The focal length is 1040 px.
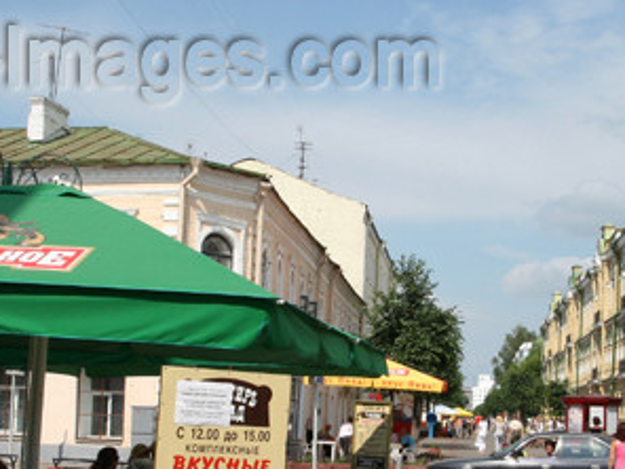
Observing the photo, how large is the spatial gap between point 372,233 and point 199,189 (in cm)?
3920

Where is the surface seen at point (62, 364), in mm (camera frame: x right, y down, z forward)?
(-2682, 1405, 11245)

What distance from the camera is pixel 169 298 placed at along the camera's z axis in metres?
5.63

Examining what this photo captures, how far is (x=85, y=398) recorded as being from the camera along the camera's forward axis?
27.5 meters

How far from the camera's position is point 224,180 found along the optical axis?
28712 mm

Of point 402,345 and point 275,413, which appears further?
point 402,345

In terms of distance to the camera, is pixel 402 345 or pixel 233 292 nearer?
pixel 233 292

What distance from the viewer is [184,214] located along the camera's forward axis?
27716 millimetres

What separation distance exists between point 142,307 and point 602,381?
241 feet

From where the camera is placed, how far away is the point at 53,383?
2799 cm

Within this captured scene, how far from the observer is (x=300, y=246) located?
3743 centimetres

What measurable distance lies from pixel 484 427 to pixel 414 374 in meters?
28.2

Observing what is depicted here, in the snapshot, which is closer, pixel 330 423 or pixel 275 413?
pixel 275 413

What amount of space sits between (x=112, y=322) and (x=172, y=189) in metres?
22.4

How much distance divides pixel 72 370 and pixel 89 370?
18 cm

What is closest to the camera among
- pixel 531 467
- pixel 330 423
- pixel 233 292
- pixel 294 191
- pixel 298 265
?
pixel 233 292

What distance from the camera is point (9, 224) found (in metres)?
6.48

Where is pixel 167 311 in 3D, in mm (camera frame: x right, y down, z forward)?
(-773, 418, 5615)

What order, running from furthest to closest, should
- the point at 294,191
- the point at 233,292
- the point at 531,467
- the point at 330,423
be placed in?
the point at 294,191
the point at 330,423
the point at 531,467
the point at 233,292

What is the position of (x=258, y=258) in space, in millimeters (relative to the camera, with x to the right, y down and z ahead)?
(-1498, 708, 29400)

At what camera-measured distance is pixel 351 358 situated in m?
8.56

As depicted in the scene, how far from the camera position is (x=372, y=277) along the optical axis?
227 feet

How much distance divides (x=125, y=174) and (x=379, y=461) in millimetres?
10703
